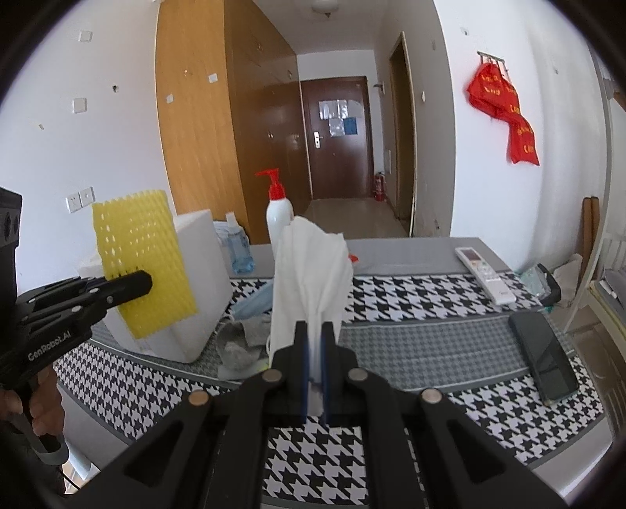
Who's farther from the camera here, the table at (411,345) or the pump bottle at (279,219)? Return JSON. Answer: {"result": "pump bottle"}
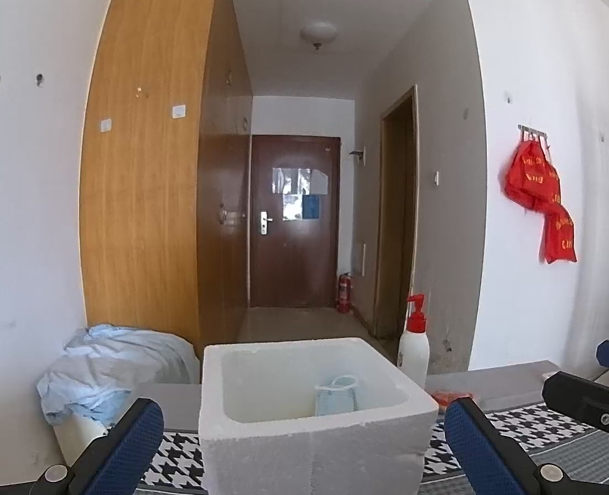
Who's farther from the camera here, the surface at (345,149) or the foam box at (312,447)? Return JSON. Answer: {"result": "surface at (345,149)"}
